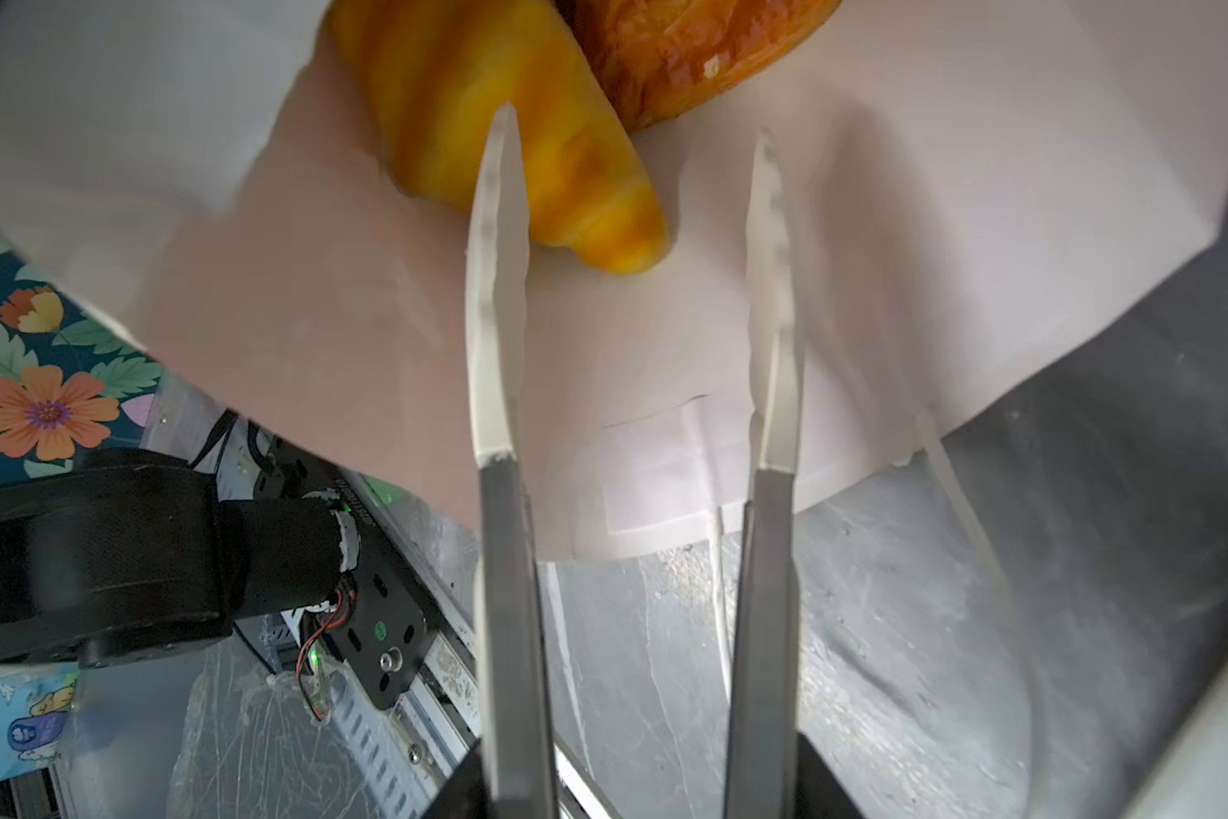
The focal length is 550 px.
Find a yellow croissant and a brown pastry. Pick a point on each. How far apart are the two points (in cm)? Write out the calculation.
Yellow croissant: pixel (446, 90), depth ≈ 14.8 cm
Brown pastry: pixel (692, 39), depth ≈ 17.3 cm
Gap across the image ≈ 7.5 cm
Depth gap = 17.3 - 14.8 = 2.5 cm
Straight-line distance = √(gap across the image² + depth gap²) = √(7.5² + 2.5²) = 7.9 cm
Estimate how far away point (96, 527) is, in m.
0.227
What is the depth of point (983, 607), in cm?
17.9
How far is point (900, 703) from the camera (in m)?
0.190
